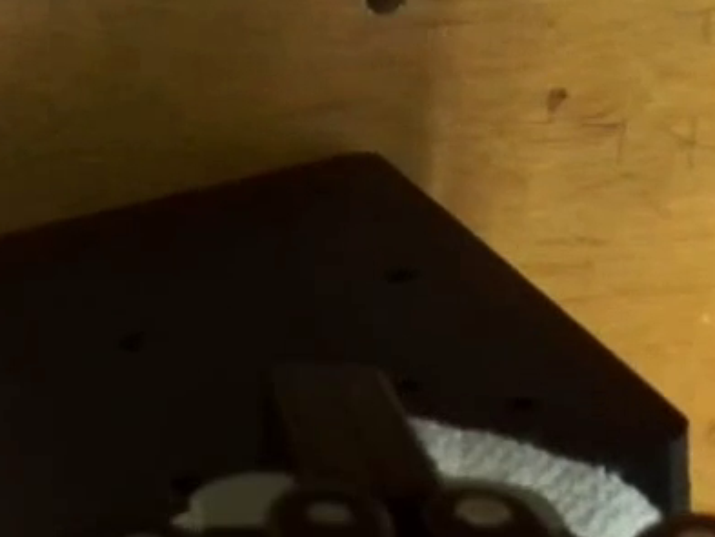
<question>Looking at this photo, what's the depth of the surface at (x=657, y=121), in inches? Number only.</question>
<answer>13.0</answer>
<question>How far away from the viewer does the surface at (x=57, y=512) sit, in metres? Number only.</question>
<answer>0.196</answer>
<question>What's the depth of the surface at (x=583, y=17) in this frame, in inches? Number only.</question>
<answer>12.4</answer>
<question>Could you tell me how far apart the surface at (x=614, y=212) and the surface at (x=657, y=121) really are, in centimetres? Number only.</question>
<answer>2.3</answer>
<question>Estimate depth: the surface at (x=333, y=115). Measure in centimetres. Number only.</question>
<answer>30.4</answer>
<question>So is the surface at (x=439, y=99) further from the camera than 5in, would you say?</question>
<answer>Yes.</answer>
